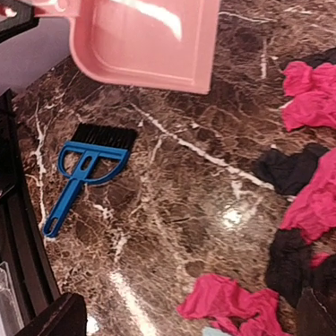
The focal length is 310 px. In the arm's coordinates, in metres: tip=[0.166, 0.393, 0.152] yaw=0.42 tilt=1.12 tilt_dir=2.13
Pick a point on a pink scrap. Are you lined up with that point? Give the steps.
Pink scrap: pixel (238, 306)
Going straight down, the gripper lands at: (241, 334)
Gap right in the picture ≈ -0.001 m
Gap up in the picture ≈ 0.021 m
Picture right, in the arm's axes = (cos(yaw), sin(yaw)) = (cos(0.42), sin(0.42)) = (0.913, 0.408)
Picture up, in the arm's axes = (-sin(yaw), cos(yaw)) = (-0.408, 0.913)
Move = gap right × picture right + gap up × picture up = -0.001 × (0.913, 0.408) + 0.021 × (-0.408, 0.913) = (-0.009, 0.019) m
New position = tip + move = (0.166, 0.393) + (-0.009, 0.019) = (0.157, 0.412) m
Length of the move = √((-0.009)² + 0.019²) = 0.021 m
Lined up (within 0.02 m)? 0.021 ≥ 0.02, so no
